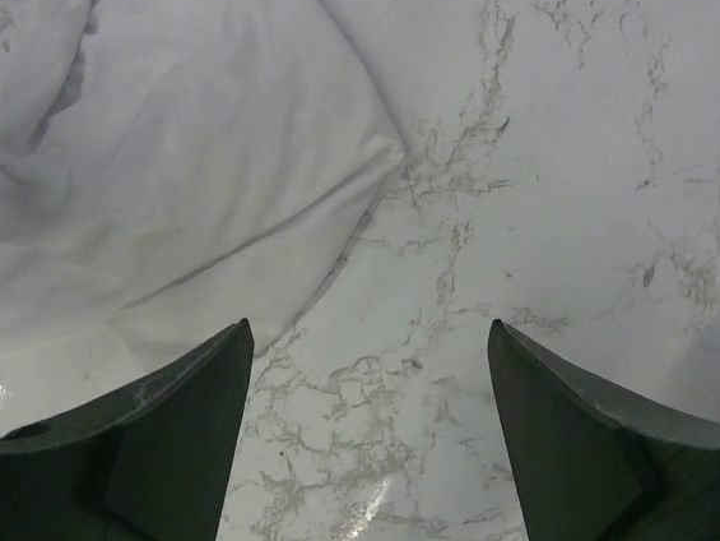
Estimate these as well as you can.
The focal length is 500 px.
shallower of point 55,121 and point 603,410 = point 603,410
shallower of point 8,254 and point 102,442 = point 102,442
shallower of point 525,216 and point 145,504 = point 145,504
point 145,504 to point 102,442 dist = 1.9 cm
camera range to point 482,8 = 32.6 cm
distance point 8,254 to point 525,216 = 37.1 cm
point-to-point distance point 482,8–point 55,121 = 32.2 cm
